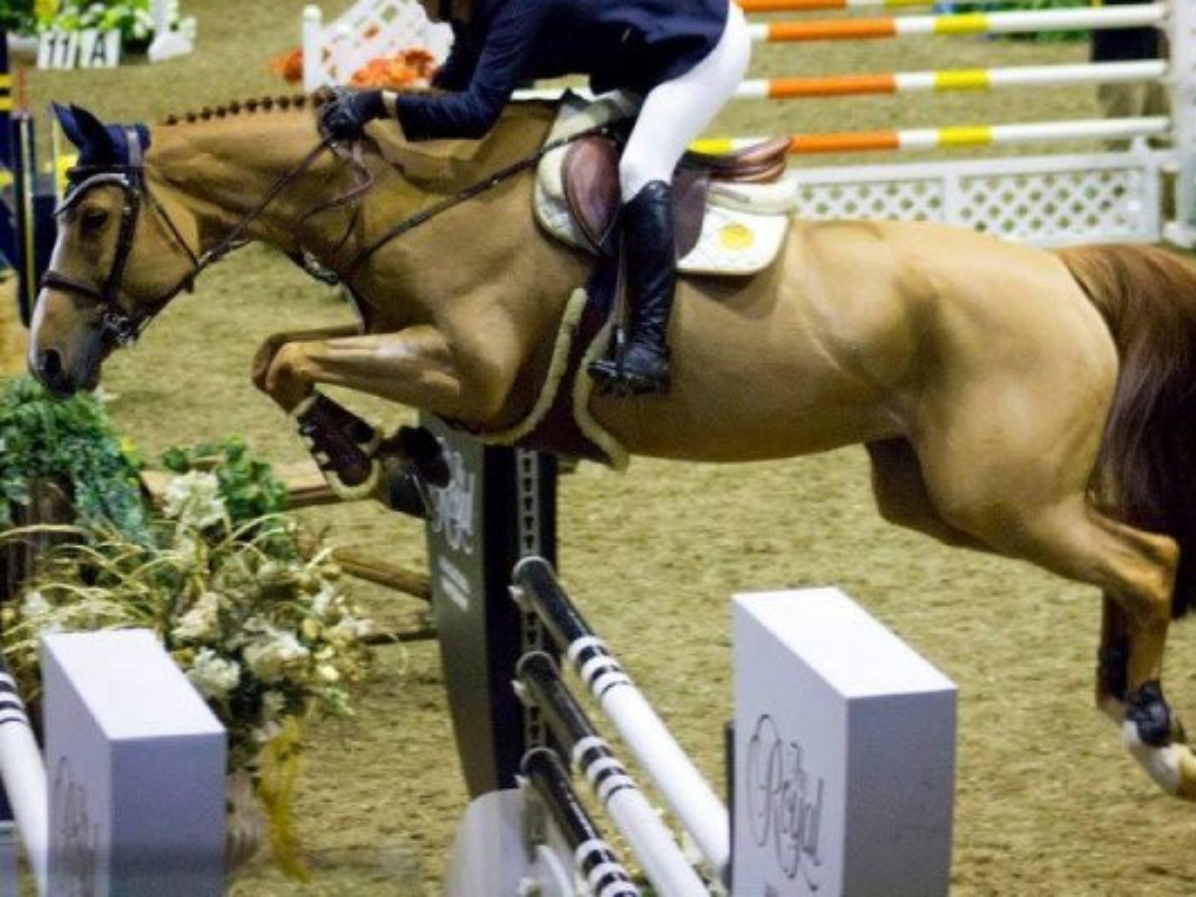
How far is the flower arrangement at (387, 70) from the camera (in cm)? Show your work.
Edge pixels: (356, 69), (436, 69)
Physical size ≈ 31.1 cm
Size in pixels = 436 − 356 = 80 px
Focal length ≈ 4800 px
Distance = focal length × physical size ÷ size in pixels = 4800 × 31.1 ÷ 80 = 1866.0 cm
